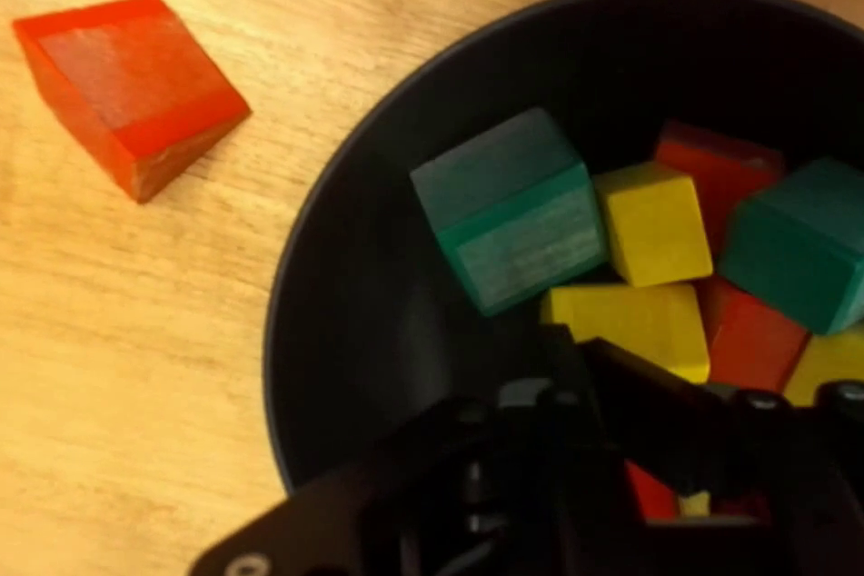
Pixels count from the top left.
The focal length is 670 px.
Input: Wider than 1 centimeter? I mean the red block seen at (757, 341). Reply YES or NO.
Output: YES
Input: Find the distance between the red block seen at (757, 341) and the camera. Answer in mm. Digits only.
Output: 177
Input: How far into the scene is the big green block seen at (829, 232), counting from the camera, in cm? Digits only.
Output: 15.2
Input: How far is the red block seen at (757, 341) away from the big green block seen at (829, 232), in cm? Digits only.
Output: 3.6
